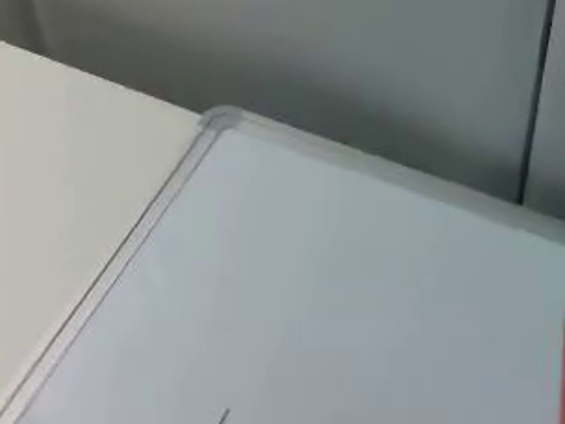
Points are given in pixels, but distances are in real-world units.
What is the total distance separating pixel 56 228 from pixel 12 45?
17.2 centimetres

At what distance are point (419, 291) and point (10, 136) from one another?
298 mm

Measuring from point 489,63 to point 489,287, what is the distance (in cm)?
13.4

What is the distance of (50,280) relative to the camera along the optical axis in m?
0.705

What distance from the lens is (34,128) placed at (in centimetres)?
77.9

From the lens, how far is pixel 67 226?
728 mm

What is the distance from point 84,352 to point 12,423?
0.179 ft

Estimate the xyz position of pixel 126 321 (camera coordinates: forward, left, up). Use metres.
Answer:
(0.675, 0.091, -0.064)

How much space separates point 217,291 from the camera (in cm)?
68.2

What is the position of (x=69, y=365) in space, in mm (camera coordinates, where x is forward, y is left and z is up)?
(660, 121, -88)

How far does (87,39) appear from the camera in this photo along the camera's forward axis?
85.4 centimetres

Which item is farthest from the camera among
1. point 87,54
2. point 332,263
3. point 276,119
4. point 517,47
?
point 87,54

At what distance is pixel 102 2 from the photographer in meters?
0.809

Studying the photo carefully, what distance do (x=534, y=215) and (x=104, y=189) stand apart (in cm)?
27.6

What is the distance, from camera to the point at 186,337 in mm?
665

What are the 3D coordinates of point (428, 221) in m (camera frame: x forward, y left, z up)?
(0.701, -0.091, -0.006)

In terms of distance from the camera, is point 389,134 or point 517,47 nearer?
point 517,47

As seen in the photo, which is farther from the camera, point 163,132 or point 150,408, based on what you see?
point 163,132

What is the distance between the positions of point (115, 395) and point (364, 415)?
14.0cm

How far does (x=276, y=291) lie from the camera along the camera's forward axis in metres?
0.679

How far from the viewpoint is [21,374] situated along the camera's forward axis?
2.174ft

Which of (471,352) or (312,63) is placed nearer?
(471,352)

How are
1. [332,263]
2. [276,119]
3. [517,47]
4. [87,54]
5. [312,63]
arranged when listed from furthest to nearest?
[87,54] > [276,119] > [312,63] > [332,263] > [517,47]
